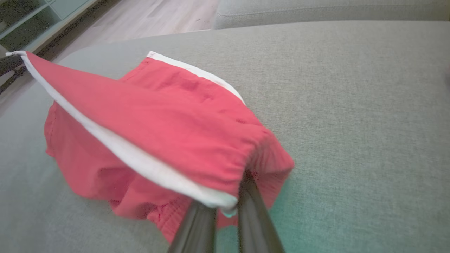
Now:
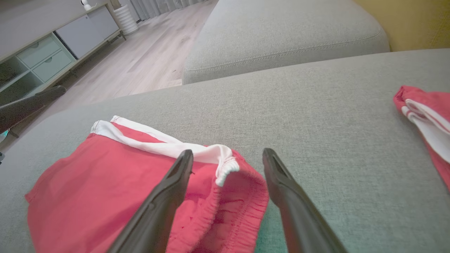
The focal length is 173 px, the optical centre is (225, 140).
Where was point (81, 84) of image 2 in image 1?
[99, 25]
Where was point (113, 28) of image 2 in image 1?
out of view
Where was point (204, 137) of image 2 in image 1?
[246, 79]
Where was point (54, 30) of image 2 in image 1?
out of view
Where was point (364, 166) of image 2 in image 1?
[407, 123]
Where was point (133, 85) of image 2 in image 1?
[154, 32]
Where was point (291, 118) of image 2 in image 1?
[339, 70]
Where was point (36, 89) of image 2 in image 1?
[55, 26]
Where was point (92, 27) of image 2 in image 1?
out of view
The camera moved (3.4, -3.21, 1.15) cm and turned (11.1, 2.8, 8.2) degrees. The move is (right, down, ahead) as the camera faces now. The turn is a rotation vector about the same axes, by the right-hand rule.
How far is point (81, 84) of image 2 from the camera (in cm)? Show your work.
Same point in image 1: (99, 25)
Lens distortion: too large to triangulate
Estimated depth ≈ 178.5 cm
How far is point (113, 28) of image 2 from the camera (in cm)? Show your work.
Same point in image 1: out of view, so can't triangulate
Estimated depth ≈ 233.8 cm
